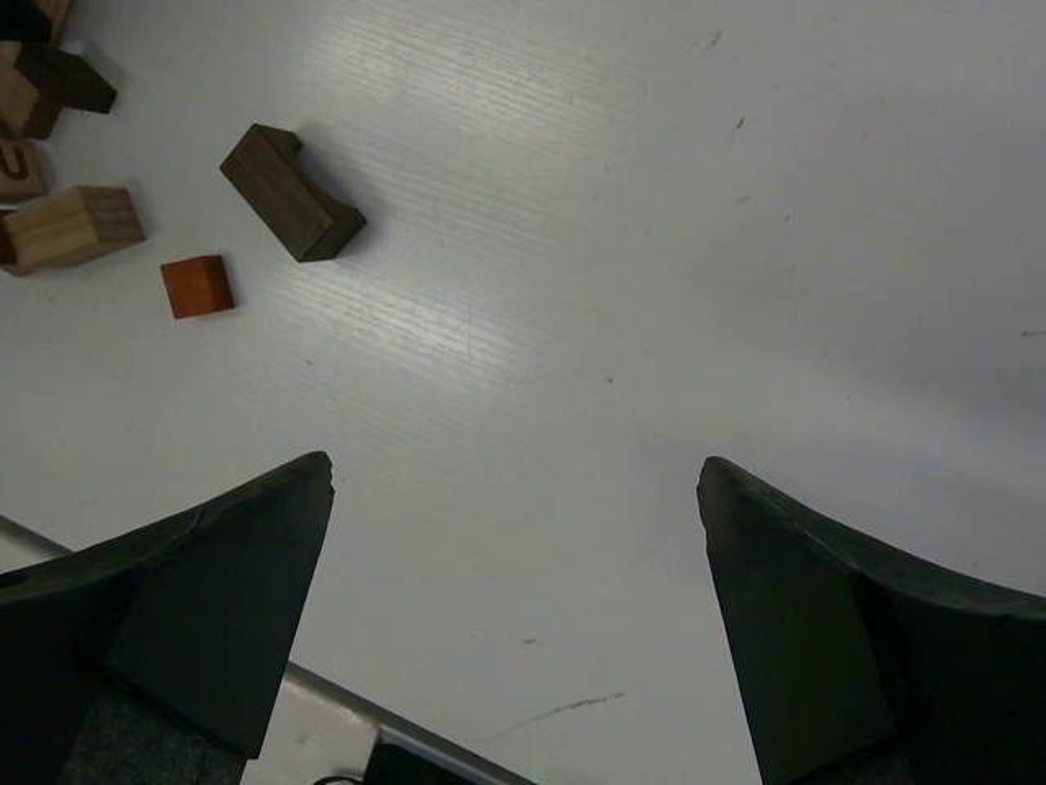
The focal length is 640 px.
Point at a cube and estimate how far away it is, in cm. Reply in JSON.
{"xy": [196, 287], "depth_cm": 33.7}
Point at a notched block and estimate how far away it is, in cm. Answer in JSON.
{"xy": [291, 192], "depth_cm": 29.5}
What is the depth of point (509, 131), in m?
0.29
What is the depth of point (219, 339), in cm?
35.9
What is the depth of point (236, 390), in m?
0.36
